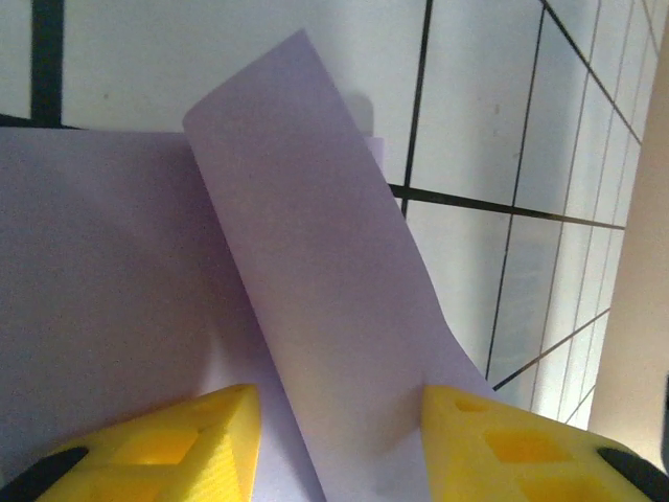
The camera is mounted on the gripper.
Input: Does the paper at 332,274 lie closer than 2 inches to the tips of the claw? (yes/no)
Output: yes
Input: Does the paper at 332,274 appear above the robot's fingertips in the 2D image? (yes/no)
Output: yes
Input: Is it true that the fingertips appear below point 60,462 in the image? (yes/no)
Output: no
